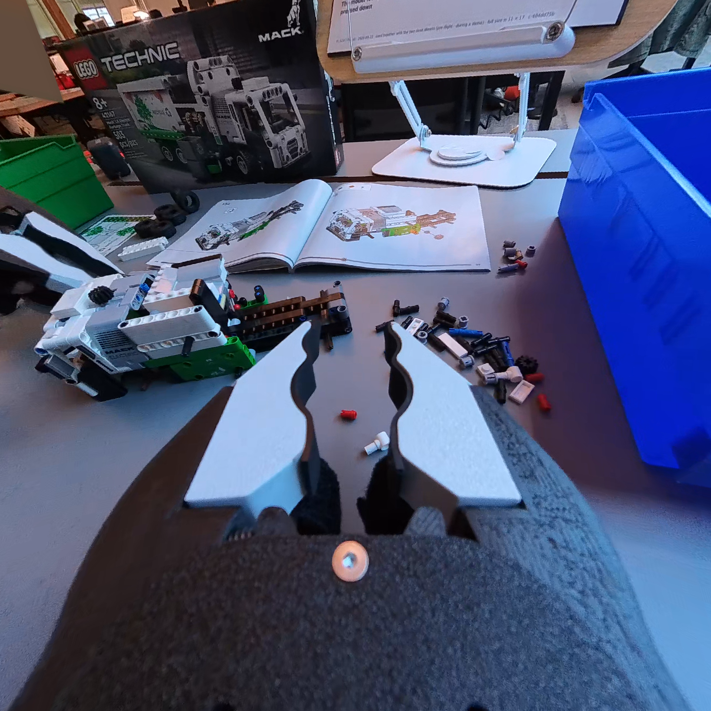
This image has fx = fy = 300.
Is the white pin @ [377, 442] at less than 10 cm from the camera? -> no
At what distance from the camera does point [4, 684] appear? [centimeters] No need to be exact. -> 13 cm
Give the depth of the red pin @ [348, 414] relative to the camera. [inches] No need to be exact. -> 8 in
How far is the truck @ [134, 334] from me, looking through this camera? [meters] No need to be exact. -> 0.19 m
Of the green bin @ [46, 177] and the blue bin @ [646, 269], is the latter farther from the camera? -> no
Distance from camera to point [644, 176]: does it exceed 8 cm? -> yes
